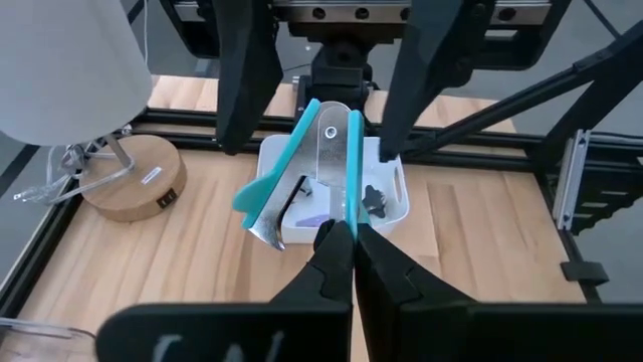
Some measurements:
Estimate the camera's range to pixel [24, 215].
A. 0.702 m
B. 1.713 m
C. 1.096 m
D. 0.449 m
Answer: D
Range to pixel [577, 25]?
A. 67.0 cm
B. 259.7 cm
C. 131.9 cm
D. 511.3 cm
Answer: B
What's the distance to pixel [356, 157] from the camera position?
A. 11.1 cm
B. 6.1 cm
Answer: A
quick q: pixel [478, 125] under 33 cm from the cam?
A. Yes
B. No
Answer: B
